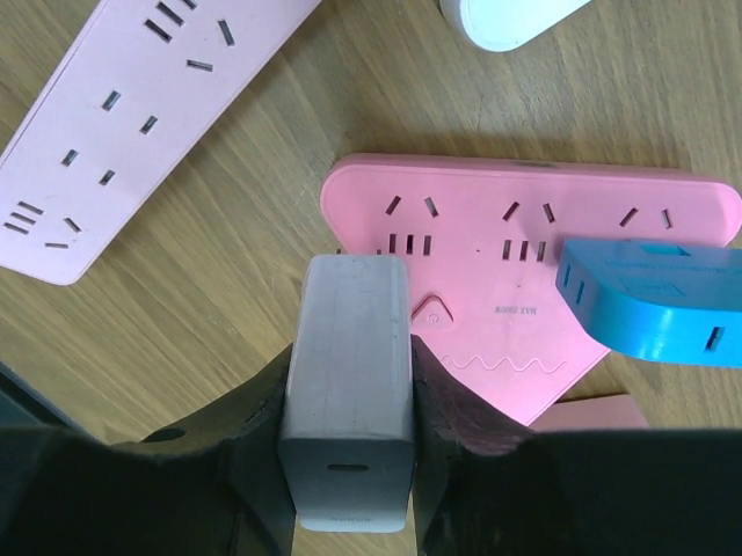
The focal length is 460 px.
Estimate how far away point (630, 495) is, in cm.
3.0
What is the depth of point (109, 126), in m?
0.149
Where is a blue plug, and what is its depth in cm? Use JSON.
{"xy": [655, 301], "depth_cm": 11.8}
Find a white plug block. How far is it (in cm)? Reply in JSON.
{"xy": [346, 445], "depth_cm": 9.5}
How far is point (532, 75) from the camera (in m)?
0.167
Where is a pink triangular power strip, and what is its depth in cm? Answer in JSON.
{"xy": [478, 228], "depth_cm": 16.4}
